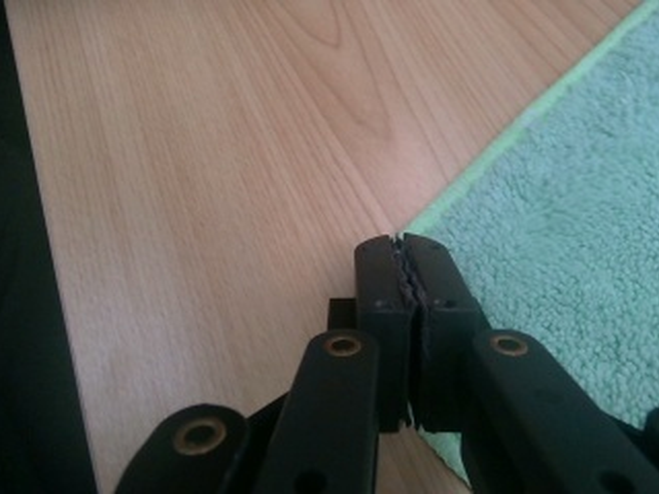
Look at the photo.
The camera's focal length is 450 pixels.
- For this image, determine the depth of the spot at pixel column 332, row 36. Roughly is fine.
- roughly 6 inches
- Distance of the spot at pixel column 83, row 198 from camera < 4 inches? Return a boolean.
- false
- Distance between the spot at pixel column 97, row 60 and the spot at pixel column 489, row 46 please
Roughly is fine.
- roughly 5 inches
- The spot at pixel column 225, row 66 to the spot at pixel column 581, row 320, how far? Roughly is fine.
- roughly 5 inches
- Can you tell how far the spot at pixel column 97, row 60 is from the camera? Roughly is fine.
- roughly 6 inches
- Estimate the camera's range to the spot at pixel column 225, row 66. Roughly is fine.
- roughly 6 inches
